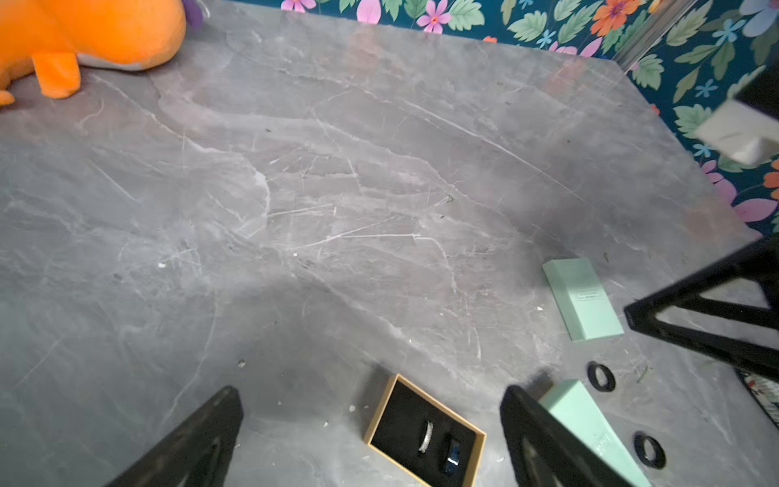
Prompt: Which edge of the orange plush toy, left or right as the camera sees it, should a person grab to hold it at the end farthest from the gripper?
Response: left

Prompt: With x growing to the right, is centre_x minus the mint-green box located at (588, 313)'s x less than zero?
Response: yes

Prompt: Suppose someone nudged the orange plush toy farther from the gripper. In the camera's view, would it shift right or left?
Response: left

